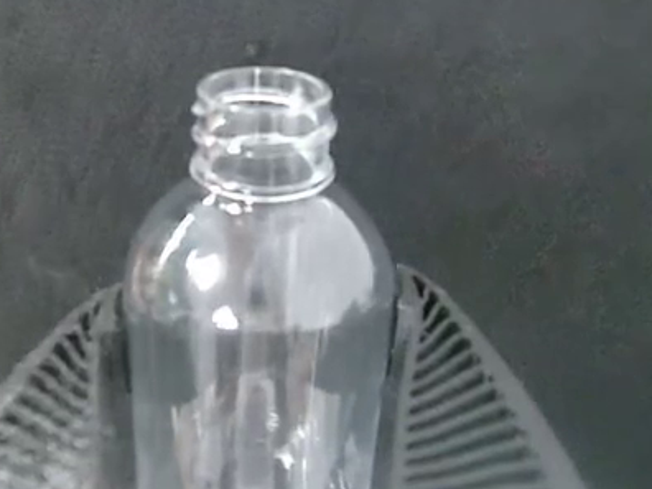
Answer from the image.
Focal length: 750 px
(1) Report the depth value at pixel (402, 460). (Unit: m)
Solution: About 0.094 metres.
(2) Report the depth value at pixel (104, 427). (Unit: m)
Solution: About 0.100 metres.
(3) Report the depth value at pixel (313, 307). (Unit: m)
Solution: About 0.113 metres.
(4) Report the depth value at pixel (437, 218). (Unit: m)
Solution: About 0.227 metres.
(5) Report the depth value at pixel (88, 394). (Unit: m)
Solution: About 0.104 metres.
